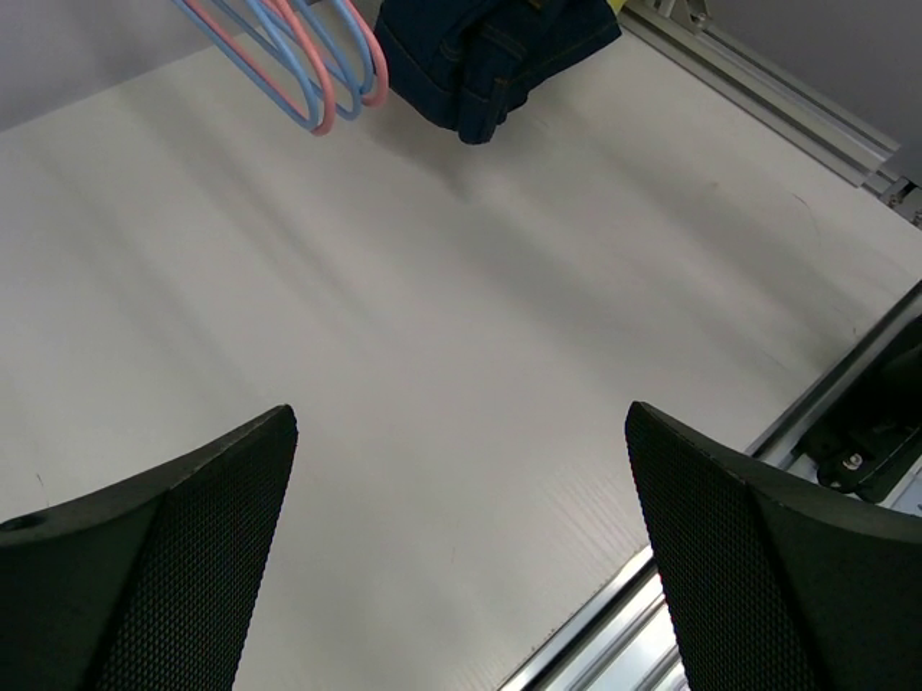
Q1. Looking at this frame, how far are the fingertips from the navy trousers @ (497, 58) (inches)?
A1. approximately 15.1 inches

